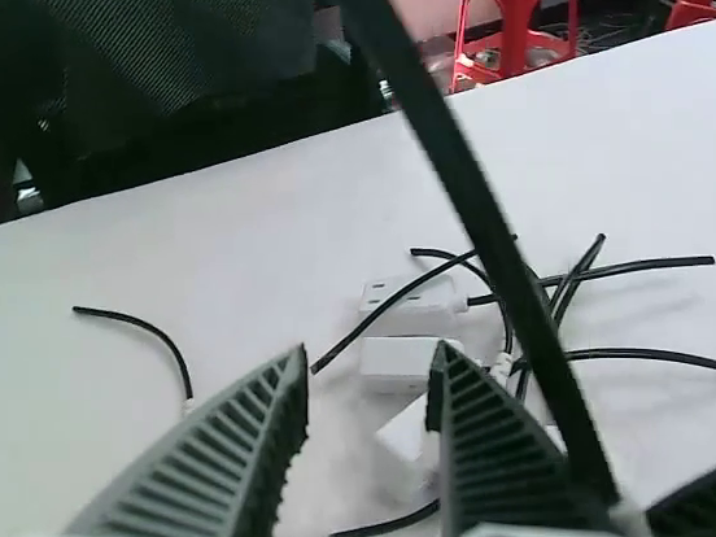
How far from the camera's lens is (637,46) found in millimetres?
495

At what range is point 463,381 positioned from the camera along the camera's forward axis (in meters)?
0.114

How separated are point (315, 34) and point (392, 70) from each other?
2.038 feet

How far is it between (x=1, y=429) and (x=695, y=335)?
353 millimetres

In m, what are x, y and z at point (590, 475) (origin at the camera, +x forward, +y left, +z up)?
(0.089, -0.035, -0.031)

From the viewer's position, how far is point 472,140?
43.4cm

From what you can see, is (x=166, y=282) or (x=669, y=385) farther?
(x=166, y=282)

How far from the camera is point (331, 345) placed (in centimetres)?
31.1

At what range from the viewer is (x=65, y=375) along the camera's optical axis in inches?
13.27

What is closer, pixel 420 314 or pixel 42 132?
pixel 420 314

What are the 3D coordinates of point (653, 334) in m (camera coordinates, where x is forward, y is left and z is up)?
(0.276, -0.136, -0.030)

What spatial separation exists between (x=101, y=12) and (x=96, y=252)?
248 millimetres

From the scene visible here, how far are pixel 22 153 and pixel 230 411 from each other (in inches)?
25.10

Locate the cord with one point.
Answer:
(468, 215)

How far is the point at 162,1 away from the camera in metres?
0.546

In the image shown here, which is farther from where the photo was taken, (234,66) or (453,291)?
(234,66)

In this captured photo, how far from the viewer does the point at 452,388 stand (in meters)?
0.113

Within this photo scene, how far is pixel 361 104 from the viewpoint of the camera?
0.735m
